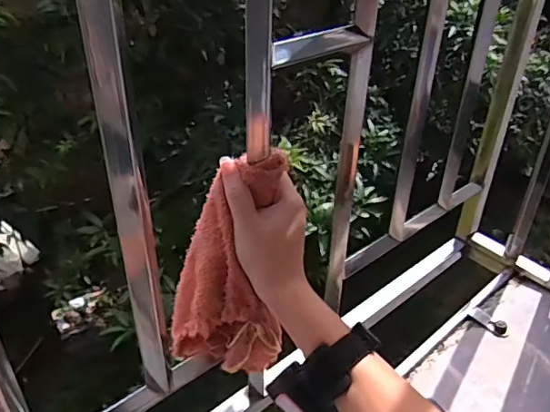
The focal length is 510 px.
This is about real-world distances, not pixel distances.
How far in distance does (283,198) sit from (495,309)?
16.57 inches

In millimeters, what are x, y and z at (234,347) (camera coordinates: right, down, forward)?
(-34, 120, 435)

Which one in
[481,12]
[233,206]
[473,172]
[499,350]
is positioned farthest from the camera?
[473,172]

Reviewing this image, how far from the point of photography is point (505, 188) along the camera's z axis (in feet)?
2.328

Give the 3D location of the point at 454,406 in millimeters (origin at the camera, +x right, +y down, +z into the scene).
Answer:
(194, 218, 540)

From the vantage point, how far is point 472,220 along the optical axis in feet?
2.492

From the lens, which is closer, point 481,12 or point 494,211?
point 481,12

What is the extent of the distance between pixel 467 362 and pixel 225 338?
31.1 centimetres

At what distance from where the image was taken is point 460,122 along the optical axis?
596 millimetres

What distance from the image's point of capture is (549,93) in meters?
0.598

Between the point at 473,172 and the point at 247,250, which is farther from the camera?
the point at 473,172

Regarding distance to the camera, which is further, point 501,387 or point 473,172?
point 473,172

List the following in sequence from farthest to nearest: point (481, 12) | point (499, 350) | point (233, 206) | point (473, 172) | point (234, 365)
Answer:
point (473, 172) > point (499, 350) > point (481, 12) > point (234, 365) > point (233, 206)

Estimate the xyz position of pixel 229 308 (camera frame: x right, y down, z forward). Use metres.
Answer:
(-0.038, 0.085, 0.426)

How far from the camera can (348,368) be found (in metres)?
0.358

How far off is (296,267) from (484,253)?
47.0cm

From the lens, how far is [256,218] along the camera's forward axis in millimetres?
388

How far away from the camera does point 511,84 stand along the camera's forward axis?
2.077 feet

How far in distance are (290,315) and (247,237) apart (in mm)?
67

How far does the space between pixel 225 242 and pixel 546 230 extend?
497 mm

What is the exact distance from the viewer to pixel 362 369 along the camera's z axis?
361 mm

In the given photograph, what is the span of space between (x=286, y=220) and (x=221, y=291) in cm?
8.4

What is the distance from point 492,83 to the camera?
0.650 metres
